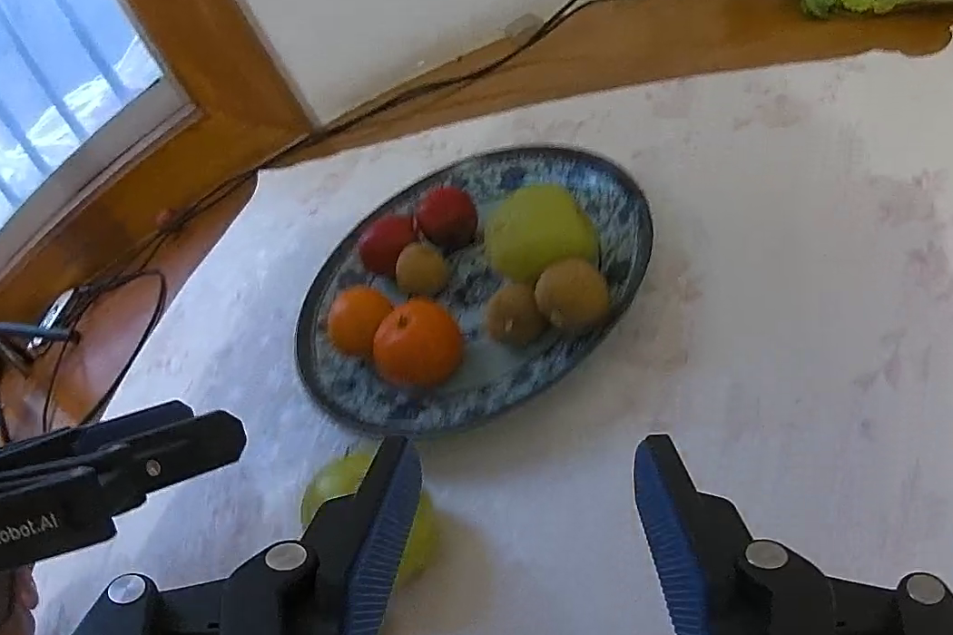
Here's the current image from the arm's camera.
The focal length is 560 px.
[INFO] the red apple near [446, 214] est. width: 3.0 centimetres
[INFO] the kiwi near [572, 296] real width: 2.6 centimetres
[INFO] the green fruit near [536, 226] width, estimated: 4.1 centimetres
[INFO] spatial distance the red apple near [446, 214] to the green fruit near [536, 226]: 7.2 centimetres
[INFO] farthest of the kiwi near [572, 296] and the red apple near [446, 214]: the red apple
